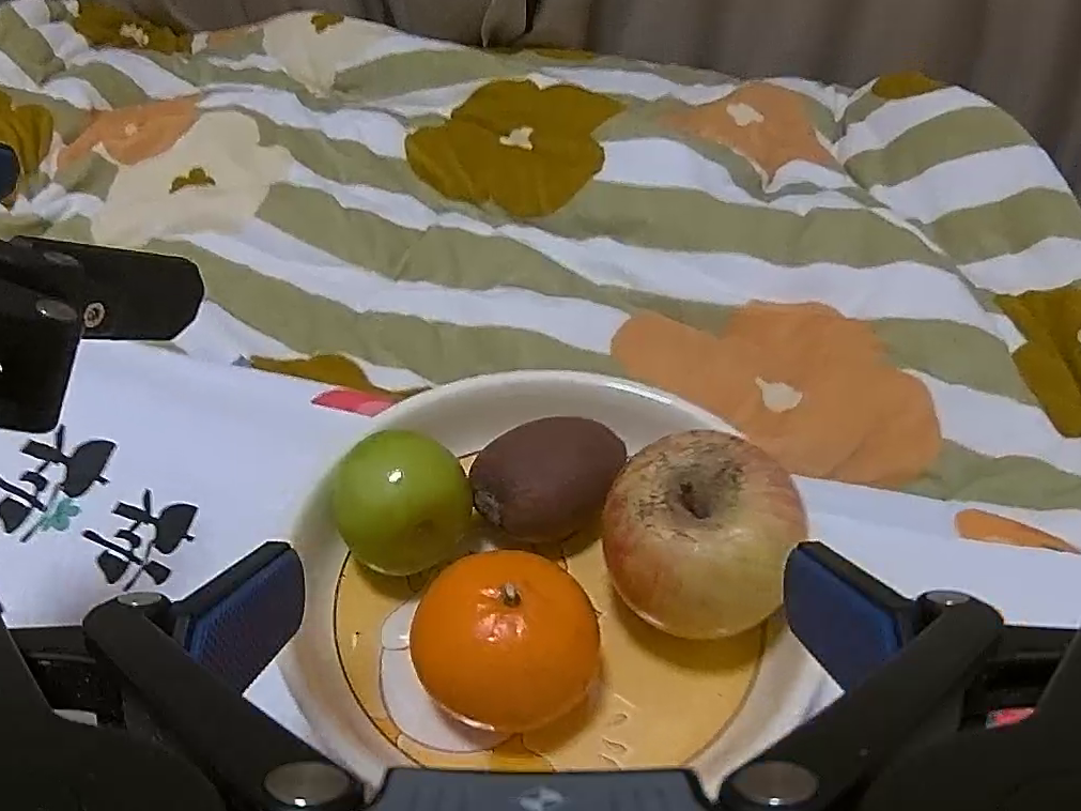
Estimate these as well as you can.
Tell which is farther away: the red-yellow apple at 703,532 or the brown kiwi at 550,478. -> the brown kiwi
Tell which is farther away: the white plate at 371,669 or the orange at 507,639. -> the white plate
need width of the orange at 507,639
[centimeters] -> 6.0 cm
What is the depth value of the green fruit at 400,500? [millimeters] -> 272 mm
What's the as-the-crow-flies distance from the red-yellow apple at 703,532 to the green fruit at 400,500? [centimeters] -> 10.4 cm
